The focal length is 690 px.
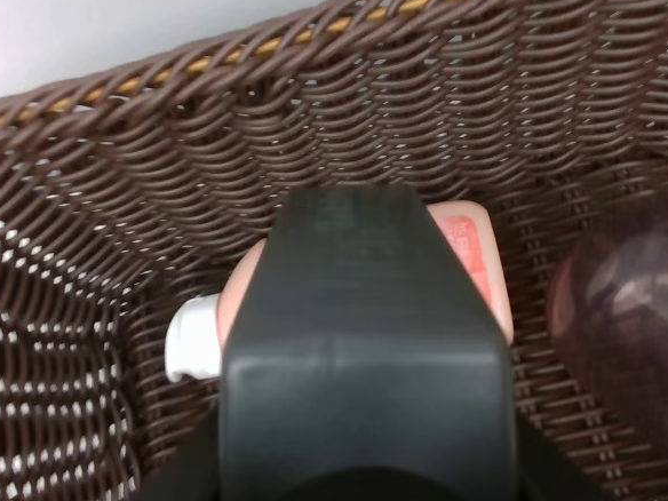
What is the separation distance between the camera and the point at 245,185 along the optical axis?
0.847ft

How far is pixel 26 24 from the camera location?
29.2 cm

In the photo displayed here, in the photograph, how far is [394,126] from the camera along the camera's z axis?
25.1cm

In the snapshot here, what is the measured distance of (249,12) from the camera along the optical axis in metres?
0.29

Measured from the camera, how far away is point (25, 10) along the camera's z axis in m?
0.29

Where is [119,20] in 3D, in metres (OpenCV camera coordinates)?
(-0.090, -0.097, 0.293)

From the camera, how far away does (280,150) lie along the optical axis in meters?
0.25

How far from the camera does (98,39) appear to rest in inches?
11.69

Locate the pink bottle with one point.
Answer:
(474,256)

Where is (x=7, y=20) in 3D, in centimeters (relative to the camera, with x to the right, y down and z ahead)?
(-13.6, -9.6, 29.1)

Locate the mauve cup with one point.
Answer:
[634, 326]

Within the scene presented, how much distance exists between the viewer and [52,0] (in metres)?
0.29
